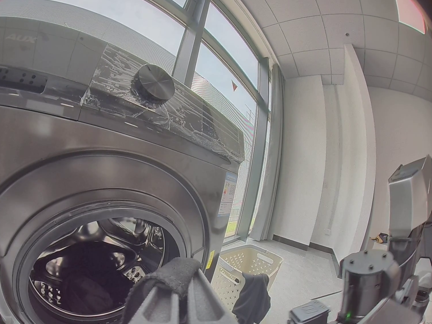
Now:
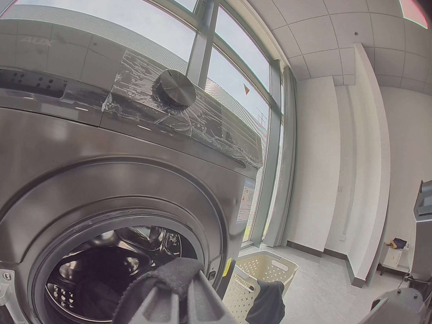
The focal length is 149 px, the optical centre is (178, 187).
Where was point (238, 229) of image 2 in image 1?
[222, 223]
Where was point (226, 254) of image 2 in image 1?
[209, 247]
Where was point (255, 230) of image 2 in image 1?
[241, 225]
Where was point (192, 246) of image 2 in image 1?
[173, 238]
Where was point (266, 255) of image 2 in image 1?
[252, 248]
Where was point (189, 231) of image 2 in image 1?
[169, 223]
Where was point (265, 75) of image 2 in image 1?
[253, 73]
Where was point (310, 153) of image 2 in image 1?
[296, 149]
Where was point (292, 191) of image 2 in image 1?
[277, 187]
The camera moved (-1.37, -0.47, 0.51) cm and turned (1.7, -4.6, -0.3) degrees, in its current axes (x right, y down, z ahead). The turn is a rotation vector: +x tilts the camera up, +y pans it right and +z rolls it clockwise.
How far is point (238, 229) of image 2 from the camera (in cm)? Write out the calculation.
Match in image 1: (222, 223)
Lens distortion: small
With the camera's turn undone = (222, 223) rotated by (-1.7, 4.6, 0.3) degrees = (236, 229)
Shift in x = 236 - 238 = -2 px, too small to triangulate
Estimated depth ≈ 34.6 cm
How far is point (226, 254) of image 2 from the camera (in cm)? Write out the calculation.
Match in image 1: (209, 247)
Lens distortion: too large to triangulate
Estimated depth ≈ 33.3 cm
